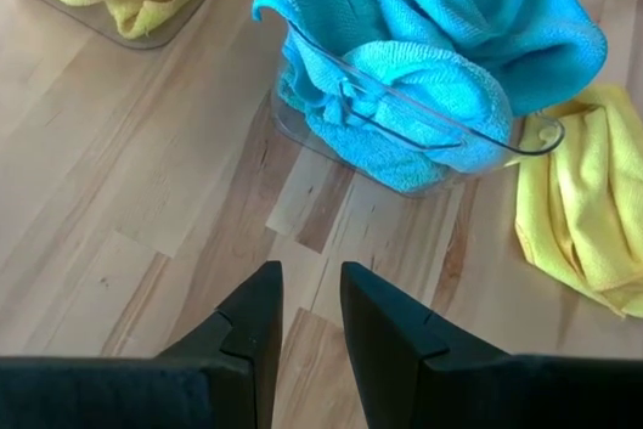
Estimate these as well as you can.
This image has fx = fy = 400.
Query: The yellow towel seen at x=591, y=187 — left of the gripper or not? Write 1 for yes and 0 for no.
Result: 0
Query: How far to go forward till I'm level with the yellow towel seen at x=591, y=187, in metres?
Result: 0.192 m
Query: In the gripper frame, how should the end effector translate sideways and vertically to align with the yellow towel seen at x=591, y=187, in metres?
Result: right: 0.228 m / down: 0.028 m
